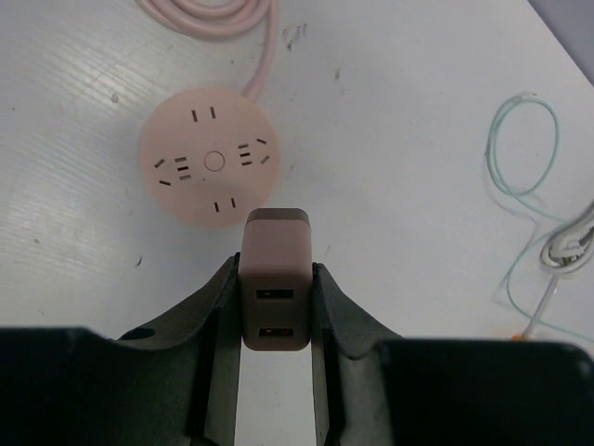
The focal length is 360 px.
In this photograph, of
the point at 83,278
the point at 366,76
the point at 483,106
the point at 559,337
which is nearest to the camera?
the point at 83,278

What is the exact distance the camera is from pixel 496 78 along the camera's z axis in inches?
14.64

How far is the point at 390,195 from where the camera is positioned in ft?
1.179

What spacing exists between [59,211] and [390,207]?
0.930 feet

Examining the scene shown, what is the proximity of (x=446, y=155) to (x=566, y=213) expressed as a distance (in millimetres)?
230

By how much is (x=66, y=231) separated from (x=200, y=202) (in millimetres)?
99

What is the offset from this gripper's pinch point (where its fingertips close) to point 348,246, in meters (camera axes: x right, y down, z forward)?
(0.058, 0.003, 0.207)

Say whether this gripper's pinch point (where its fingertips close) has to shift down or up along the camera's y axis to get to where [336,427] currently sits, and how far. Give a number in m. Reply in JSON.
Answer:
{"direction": "down", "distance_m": 0.021}

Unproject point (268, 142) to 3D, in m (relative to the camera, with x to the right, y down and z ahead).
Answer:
(-0.020, -0.062, 0.273)

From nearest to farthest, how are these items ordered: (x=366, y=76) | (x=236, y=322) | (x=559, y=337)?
(x=236, y=322) < (x=366, y=76) < (x=559, y=337)

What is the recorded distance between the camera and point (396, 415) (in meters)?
0.036

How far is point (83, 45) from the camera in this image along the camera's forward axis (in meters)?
0.237

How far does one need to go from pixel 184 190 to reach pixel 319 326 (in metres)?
0.194

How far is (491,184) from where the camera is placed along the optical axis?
40.8 centimetres

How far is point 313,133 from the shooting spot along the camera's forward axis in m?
0.313

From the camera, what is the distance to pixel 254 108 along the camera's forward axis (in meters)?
0.264

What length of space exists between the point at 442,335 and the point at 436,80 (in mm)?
294

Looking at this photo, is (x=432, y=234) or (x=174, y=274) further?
(x=432, y=234)

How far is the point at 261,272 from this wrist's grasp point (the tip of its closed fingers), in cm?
2.9

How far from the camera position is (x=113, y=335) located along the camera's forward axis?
29.3cm

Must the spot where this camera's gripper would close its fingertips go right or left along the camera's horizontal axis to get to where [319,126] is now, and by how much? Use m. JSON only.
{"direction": "right", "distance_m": 0.027}

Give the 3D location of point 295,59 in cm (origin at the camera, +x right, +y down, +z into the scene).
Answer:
(0.0, -13.3, 29.0)

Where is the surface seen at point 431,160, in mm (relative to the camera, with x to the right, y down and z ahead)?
(137, -66, 367)

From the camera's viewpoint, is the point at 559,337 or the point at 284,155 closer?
the point at 284,155

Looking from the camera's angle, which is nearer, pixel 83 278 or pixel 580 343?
pixel 83 278

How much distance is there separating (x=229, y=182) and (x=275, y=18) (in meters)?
0.131

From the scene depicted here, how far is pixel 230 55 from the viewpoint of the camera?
10.70 inches
